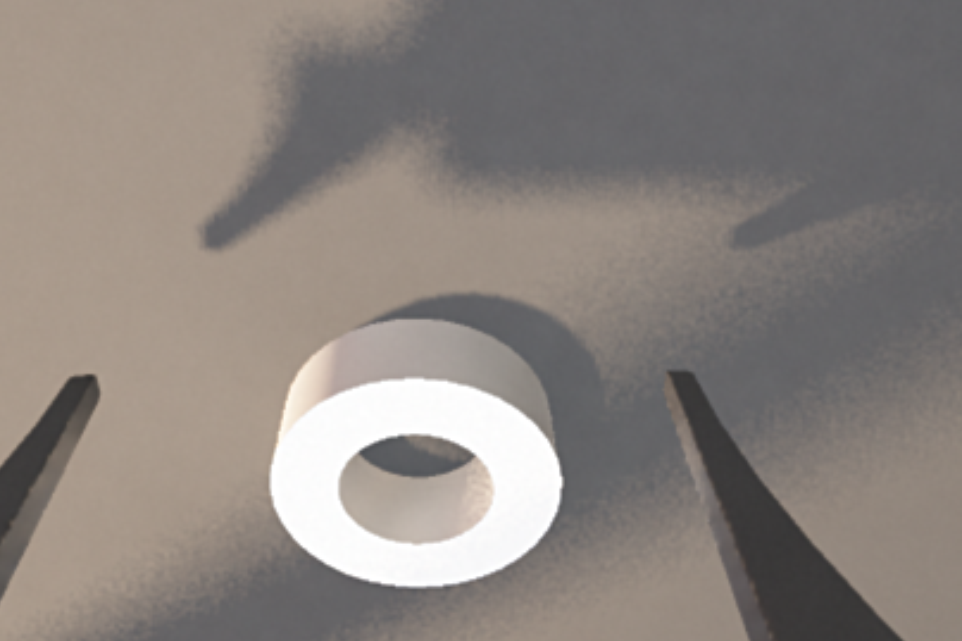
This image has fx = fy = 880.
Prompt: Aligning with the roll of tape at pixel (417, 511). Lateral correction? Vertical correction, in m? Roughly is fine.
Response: 0.01 m to the right and 0.05 m down to line up with the roll of tape at pixel (417, 511).

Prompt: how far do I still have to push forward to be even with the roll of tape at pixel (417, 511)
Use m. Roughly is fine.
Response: About 0.02 m.

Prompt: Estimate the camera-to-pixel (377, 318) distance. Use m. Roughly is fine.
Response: Around 0.18 m.

